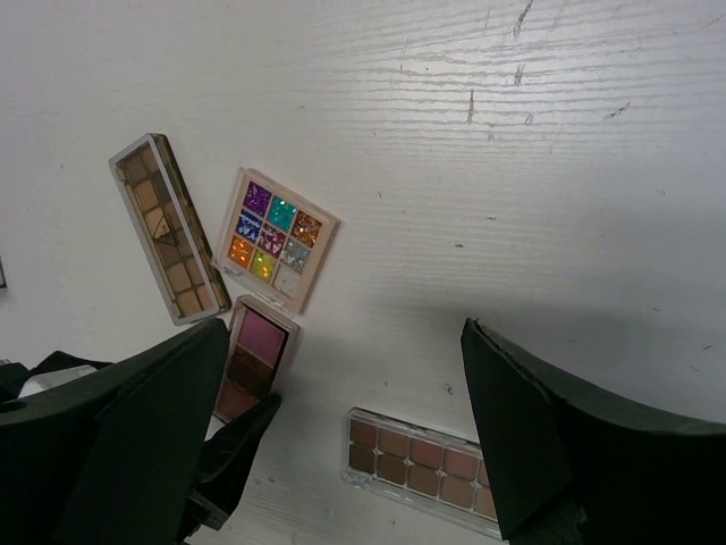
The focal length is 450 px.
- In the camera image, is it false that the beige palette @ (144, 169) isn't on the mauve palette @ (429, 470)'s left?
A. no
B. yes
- B.
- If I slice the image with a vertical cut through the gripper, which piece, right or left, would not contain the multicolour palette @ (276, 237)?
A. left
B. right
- B.
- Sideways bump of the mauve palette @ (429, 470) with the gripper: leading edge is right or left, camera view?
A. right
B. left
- A.
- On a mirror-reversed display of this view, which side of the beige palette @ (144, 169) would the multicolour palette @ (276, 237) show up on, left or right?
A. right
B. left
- B.
